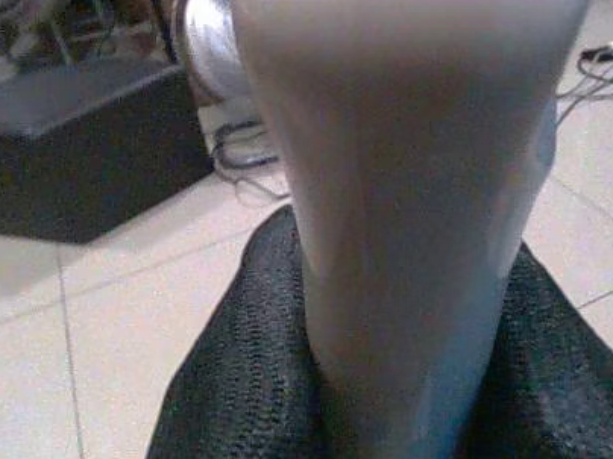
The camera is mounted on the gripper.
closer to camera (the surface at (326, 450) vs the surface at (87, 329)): The surface at (326, 450)
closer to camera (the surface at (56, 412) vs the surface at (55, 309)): The surface at (56, 412)
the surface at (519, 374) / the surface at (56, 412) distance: 1.061 m
